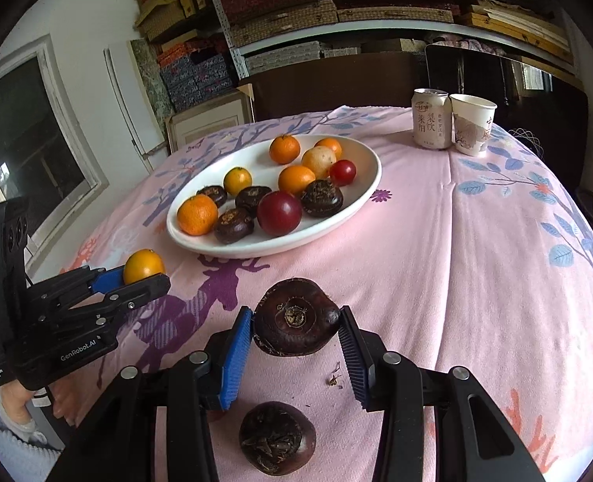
With the point at (398, 251) set to zero depth, the point at (249, 98) sits at 88 centimetres.
Taking the point at (320, 267) as the reference, the point at (425, 171) is farther away by 7 centimetres.
From where the picture was taken, the point at (117, 250) is about 31 centimetres away.
In this image, the depth of the point at (338, 378) is roughly 13 centimetres.
Along the camera's viewing axis, the point at (328, 357) is 14 centimetres out.
The point at (117, 250) and the point at (320, 267) are 33 centimetres apart.
